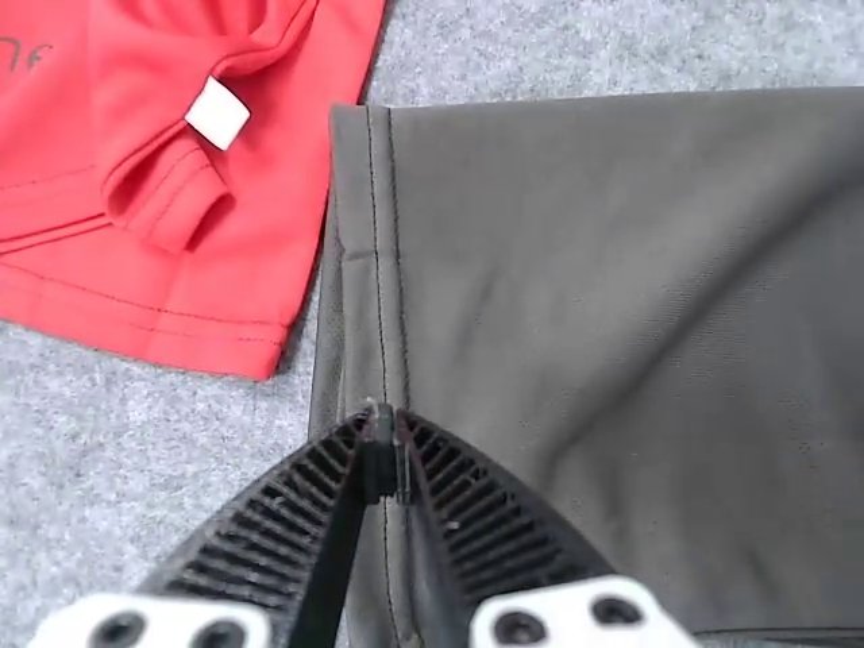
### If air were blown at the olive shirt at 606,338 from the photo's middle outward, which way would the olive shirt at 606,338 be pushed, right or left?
right

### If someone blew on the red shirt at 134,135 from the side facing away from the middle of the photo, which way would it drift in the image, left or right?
right

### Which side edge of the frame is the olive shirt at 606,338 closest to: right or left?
right

